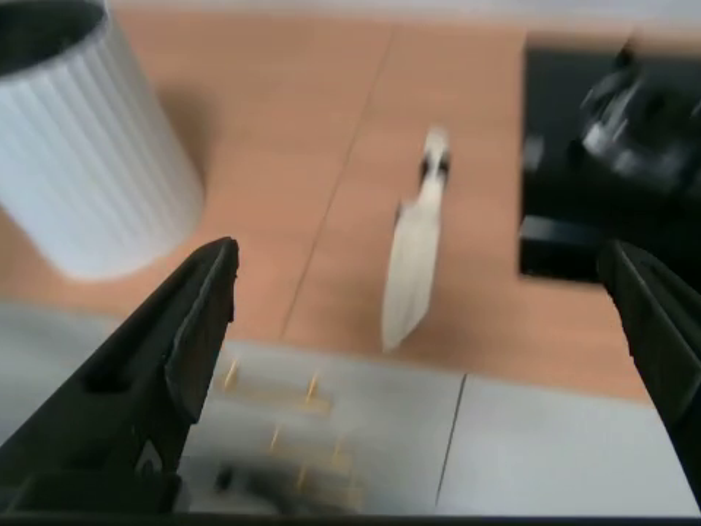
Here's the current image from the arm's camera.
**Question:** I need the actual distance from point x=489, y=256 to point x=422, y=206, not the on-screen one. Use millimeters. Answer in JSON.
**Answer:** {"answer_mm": 80}

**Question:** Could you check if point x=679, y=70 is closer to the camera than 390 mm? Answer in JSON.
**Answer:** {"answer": false}

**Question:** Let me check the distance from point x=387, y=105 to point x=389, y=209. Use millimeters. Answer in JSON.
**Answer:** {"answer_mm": 168}

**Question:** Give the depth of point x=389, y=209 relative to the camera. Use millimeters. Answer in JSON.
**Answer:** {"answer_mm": 479}

